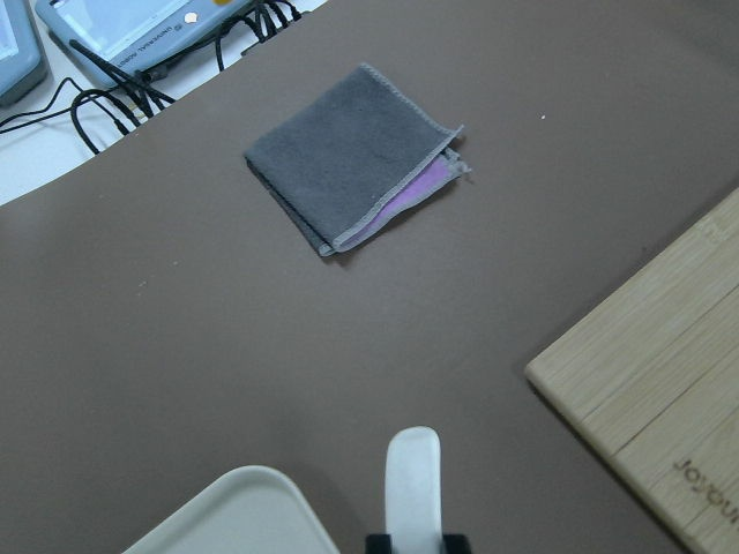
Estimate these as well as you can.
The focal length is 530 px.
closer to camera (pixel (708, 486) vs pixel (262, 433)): pixel (708, 486)
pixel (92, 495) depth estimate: 331 mm
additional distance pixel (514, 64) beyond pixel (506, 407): 106 mm
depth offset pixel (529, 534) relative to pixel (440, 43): -157 mm
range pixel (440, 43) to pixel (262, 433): 334 mm
